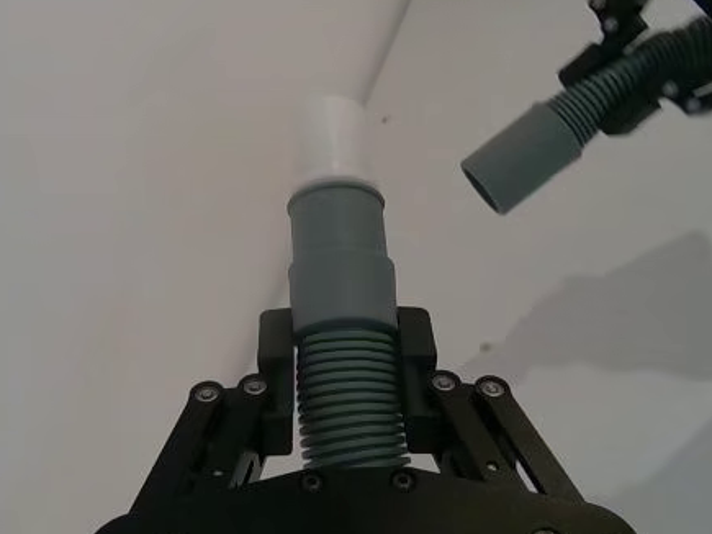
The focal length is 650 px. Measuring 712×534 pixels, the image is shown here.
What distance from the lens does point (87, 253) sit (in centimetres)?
35.2

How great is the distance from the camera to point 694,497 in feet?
0.812

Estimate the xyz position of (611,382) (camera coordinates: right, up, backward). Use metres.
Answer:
(0.115, -0.052, -0.297)

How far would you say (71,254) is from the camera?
343mm

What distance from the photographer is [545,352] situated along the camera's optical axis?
324 mm

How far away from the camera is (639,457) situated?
0.875 ft

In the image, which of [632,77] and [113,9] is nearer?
[632,77]

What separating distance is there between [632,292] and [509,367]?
0.234ft

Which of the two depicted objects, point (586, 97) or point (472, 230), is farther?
point (472, 230)

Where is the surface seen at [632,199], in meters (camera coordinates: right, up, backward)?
(0.160, 0.040, -0.382)

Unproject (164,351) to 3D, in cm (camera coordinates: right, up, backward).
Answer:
(-11.9, -5.2, -39.5)

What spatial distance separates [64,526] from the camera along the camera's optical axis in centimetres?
32.6

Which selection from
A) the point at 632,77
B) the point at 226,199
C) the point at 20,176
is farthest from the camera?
the point at 226,199

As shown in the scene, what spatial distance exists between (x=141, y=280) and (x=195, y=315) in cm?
5.1

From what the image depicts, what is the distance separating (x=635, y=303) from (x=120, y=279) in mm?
279

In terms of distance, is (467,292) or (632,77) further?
(467,292)

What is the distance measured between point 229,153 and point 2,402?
9.42 inches

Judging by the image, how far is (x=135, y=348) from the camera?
37.5cm

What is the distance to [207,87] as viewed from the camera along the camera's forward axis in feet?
1.501

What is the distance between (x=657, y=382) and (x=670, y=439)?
1.11 inches

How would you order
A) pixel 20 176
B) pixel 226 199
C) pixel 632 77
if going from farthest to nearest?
pixel 226 199 → pixel 20 176 → pixel 632 77

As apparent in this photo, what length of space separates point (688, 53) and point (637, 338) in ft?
0.504

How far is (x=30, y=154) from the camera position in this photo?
328 mm
